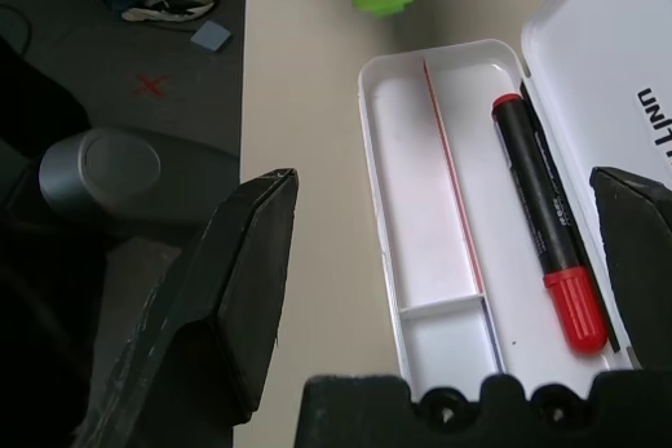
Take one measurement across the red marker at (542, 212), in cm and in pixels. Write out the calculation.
Actual size ≈ 12.1 cm
Opposite edges: (501, 98), (595, 354)
Apparent size = √((595 - 501)² + (354 - 98)²) = 273 px
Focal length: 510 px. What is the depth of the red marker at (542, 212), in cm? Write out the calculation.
Distance from the camera = focal length · actual size / apparent size = 510 · 12.1 / 273 = 22.6 cm
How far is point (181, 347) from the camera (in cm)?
7.5
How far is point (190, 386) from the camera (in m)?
0.077
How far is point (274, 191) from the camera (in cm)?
11.1
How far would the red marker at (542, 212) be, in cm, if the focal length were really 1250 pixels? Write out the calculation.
Distance from the camera = focal length · actual size / apparent size = 1250 · 12.1 / 273 = 55.4 cm
